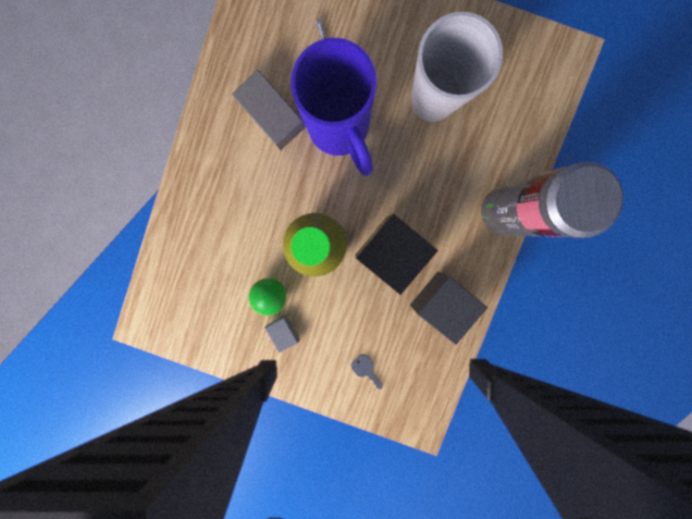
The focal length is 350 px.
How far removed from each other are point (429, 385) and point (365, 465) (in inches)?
4.70

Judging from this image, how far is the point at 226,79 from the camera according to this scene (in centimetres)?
37.3

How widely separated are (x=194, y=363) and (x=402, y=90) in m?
0.379

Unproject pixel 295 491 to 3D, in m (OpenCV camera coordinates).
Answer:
(-0.060, 0.271, 0.408)

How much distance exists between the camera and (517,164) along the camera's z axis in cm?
37.6

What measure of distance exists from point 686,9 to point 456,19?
27.7cm

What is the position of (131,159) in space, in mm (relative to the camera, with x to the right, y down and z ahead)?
(-813, -377, 1308)

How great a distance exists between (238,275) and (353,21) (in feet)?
0.974

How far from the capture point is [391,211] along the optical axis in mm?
382

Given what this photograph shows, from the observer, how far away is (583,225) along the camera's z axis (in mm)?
248

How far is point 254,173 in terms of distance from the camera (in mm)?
380

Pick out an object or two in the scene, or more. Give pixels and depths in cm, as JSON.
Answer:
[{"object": "bottle", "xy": [314, 244], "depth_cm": 27.1}, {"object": "block", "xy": [447, 307], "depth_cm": 34.1}, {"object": "cube", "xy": [395, 254], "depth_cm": 33.0}, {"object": "mug", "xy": [336, 97], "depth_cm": 36.9}, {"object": "key", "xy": [365, 369], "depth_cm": 39.2}, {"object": "ball", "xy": [268, 296], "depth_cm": 35.1}]

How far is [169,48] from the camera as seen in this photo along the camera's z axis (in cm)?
127.5

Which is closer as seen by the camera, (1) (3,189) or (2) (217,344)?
(2) (217,344)

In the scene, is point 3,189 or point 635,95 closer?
point 635,95

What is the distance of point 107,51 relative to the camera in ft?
4.193

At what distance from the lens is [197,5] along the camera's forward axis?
1.262 m

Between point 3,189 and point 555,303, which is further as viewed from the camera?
point 3,189
